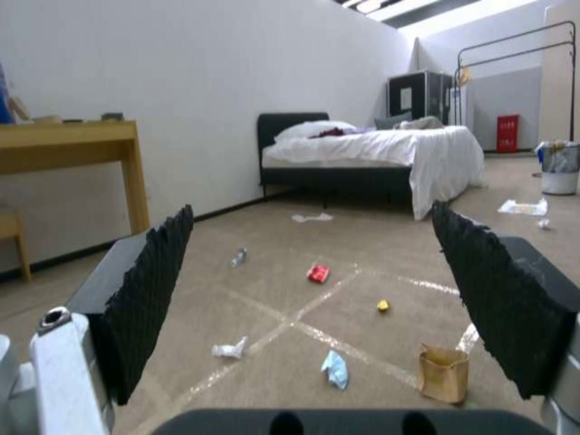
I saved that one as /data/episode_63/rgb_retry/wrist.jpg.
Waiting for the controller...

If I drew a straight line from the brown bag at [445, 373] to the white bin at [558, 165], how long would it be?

2.83 metres.

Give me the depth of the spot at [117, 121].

2.19 metres.

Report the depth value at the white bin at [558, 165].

2.69 metres.

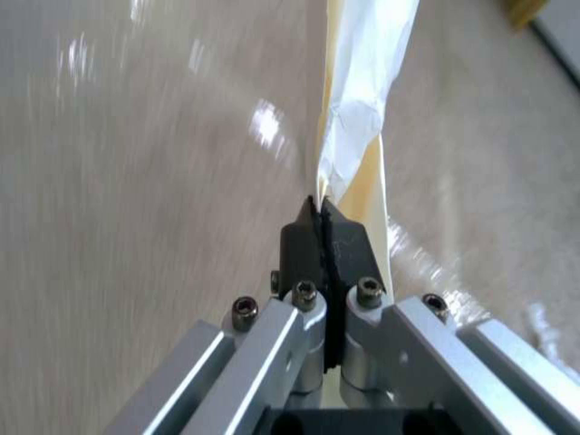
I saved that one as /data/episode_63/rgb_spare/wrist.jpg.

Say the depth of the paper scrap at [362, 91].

0.14 metres.

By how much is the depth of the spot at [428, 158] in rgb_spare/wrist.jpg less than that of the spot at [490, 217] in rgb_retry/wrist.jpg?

1.63 metres.

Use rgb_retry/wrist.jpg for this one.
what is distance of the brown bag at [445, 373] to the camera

0.84 metres.

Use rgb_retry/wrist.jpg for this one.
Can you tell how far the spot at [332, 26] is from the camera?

4.62 metres.

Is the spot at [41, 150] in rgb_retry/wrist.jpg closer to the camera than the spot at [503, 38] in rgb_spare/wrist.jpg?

Nope.

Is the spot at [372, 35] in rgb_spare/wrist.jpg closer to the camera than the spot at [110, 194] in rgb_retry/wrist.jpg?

Yep.

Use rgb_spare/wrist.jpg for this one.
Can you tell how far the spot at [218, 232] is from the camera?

0.31 metres.

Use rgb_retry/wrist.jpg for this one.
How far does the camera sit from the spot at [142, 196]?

2.30 metres.

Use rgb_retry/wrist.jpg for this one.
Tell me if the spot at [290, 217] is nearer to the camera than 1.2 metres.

Nope.

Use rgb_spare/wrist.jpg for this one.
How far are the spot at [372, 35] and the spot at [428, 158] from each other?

0.53 metres.

